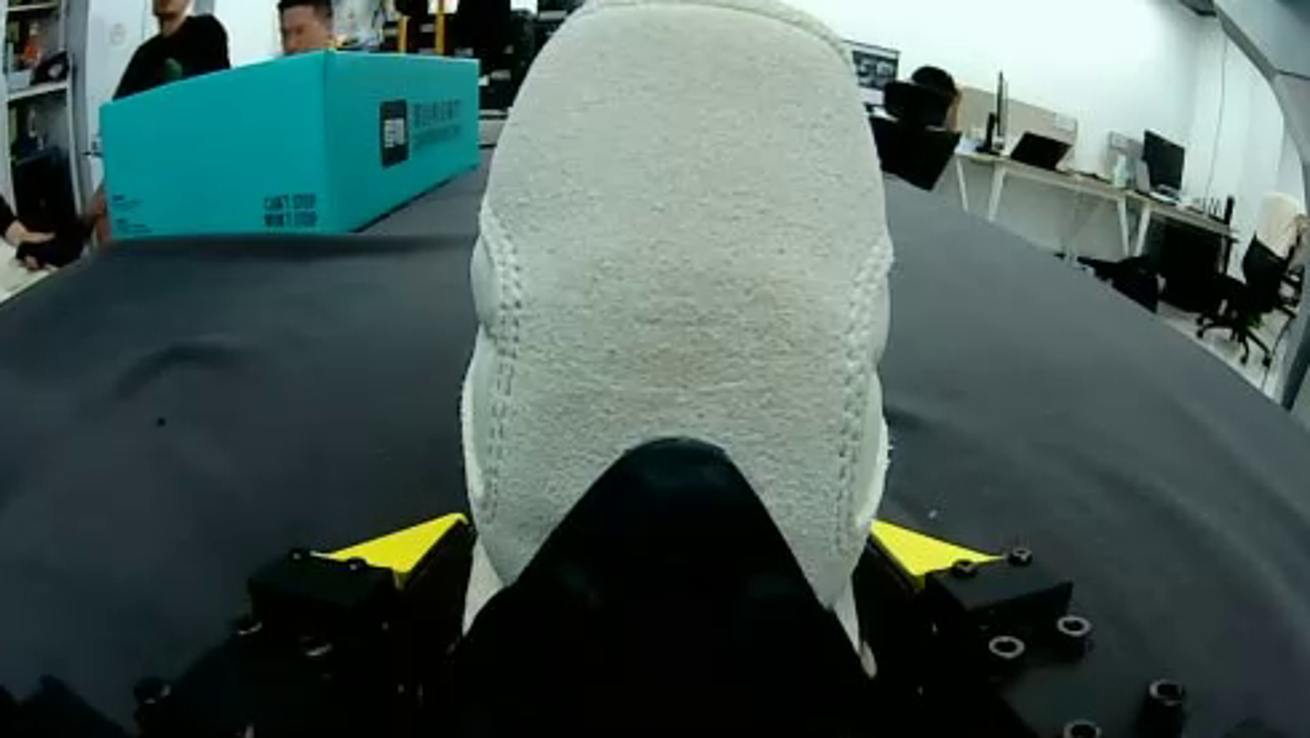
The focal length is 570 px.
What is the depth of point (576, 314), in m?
0.07
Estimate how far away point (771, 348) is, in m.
0.07
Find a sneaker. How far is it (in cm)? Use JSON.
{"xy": [685, 274], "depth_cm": 7.4}
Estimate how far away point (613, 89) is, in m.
0.07
